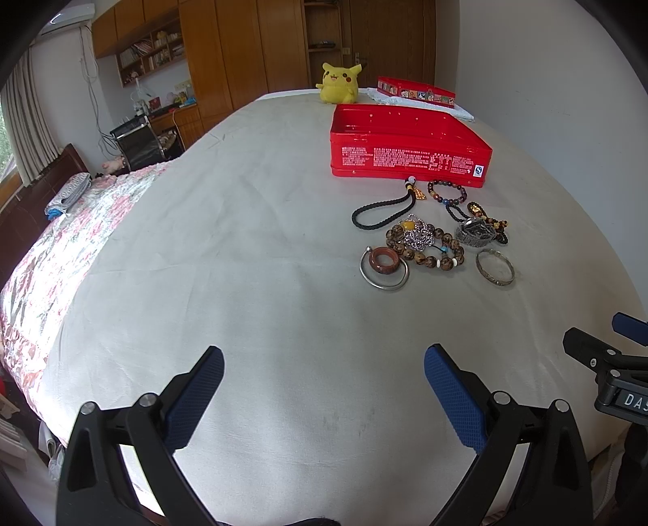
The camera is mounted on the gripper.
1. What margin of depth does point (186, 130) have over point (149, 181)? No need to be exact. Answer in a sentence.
Measured from the camera, point (186, 130) sits behind point (149, 181) by 71 centimeters.
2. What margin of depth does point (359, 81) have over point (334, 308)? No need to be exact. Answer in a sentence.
Measured from the camera, point (359, 81) sits behind point (334, 308) by 184 centimeters.
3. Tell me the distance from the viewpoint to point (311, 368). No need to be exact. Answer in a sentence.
Point (311, 368) lies at roughly 17 centimeters from the camera.
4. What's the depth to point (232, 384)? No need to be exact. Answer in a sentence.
Along the camera's viewing axis, point (232, 384) is 16 centimeters out.
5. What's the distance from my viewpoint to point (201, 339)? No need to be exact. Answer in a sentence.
Looking through the camera, point (201, 339) is about 19 centimeters away.
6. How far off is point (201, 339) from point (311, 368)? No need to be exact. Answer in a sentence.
Between point (311, 368) and point (201, 339), the distance is 10 centimeters.
